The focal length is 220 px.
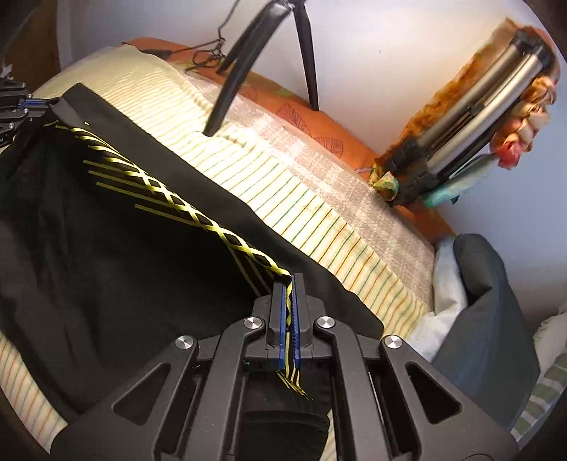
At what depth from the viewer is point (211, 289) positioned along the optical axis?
131 mm

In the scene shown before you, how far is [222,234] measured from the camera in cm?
11.7

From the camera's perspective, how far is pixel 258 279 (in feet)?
0.408

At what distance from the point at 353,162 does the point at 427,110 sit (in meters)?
0.117

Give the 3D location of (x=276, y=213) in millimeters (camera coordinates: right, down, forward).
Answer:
(-6, -15, 185)

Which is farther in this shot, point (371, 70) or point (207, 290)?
point (371, 70)

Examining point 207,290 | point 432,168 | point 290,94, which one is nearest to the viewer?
point 207,290

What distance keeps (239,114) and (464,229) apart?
1.227 ft

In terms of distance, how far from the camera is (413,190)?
20.8 centimetres

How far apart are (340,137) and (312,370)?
0.269 metres

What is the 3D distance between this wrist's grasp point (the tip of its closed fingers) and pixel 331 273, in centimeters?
5.6

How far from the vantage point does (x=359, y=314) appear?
157mm

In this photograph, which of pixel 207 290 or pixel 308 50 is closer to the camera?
pixel 207 290

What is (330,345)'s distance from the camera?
7.3 centimetres

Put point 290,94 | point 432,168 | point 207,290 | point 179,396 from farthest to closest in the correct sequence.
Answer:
point 290,94, point 432,168, point 207,290, point 179,396

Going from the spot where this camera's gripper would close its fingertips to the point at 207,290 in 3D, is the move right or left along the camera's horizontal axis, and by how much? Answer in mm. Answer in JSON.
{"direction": "left", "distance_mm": 49}

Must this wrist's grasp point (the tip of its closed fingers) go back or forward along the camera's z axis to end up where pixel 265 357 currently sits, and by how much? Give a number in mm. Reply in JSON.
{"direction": "back", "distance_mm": 62}

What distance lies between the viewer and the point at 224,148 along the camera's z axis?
19.4 centimetres

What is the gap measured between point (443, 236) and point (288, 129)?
243 mm

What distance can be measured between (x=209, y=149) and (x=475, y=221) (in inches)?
15.12

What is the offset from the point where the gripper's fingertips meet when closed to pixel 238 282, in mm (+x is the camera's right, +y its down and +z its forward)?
(-29, -6, 1)

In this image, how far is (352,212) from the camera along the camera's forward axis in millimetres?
213

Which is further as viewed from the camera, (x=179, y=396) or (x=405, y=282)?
(x=405, y=282)

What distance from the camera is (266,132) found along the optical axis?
0.221m

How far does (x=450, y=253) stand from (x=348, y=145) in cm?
18.4

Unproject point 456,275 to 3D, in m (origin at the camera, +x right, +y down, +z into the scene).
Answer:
(0.177, 0.045, 0.174)

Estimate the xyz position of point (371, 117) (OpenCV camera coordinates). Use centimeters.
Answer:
(11.4, -14.7, 24.8)
